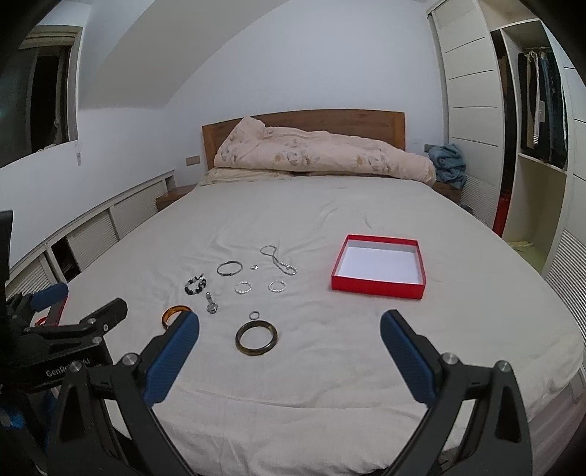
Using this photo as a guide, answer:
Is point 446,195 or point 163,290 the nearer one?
point 163,290

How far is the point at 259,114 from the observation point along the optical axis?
1.721 m

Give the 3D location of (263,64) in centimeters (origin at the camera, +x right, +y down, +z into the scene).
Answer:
(-23.1, -159.8, 149.0)

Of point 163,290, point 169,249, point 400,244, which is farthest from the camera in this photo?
point 169,249

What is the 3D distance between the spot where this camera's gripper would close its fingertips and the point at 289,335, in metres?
0.278

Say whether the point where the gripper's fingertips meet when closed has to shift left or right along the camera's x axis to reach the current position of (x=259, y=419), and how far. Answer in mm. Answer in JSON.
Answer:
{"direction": "left", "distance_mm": 43}

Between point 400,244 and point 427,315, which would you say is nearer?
point 427,315

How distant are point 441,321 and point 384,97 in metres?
1.925

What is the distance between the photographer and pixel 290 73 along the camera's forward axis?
152.0cm

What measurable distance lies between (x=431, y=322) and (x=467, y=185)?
1724 millimetres

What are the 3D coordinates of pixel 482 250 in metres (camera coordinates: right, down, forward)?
(0.629, 0.013, 0.536)

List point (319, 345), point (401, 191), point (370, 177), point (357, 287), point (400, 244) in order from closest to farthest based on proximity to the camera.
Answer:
point (319, 345) → point (357, 287) → point (400, 244) → point (401, 191) → point (370, 177)

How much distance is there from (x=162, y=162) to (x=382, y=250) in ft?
7.016

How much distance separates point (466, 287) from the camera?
1.344 ft

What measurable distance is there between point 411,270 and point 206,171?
207.3 cm

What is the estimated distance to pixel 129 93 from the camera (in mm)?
1136

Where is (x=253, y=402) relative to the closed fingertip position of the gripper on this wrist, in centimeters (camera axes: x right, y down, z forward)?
(-5.3, 18.9, 13.7)

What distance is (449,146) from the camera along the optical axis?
140.8cm

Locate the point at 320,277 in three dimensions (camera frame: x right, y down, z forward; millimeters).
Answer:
(71, 74, 521)

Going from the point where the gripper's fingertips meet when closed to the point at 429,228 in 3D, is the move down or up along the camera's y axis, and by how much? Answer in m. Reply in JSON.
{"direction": "up", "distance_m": 0.100}

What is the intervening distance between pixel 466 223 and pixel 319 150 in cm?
106.6

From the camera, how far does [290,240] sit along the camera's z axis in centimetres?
69.7

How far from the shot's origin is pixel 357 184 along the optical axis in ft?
4.158

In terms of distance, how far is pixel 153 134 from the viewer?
1.639m

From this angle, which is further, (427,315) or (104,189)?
(104,189)

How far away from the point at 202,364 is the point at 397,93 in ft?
7.263

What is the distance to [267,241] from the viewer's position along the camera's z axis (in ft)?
2.329
